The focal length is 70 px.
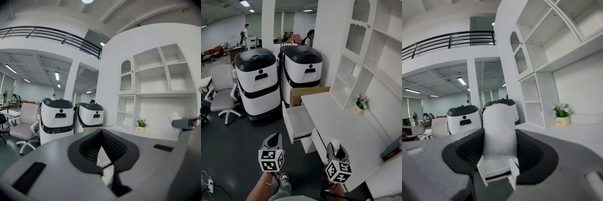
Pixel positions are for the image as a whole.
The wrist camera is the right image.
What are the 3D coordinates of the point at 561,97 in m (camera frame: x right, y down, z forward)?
(0.574, -0.020, 0.621)

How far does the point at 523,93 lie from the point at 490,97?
5.40 metres

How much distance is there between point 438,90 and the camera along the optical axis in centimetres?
420.6

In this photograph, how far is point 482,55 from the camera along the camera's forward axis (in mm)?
1837

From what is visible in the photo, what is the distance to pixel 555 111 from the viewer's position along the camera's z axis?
1.931 feet

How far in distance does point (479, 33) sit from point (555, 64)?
2.91 metres

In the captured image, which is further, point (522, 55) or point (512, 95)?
point (512, 95)

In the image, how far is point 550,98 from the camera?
61.3 cm

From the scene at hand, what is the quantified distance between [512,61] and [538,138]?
5.043 feet

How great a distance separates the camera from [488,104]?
127.6 centimetres

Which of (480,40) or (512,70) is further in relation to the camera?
(480,40)

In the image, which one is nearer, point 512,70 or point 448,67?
point 512,70

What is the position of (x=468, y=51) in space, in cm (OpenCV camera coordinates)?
(-95.1, -137.5, 171.0)

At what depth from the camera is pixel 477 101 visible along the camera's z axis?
178.3 cm

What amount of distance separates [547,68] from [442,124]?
197.7 cm

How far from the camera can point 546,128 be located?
58.9cm

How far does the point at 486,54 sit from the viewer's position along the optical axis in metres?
1.86
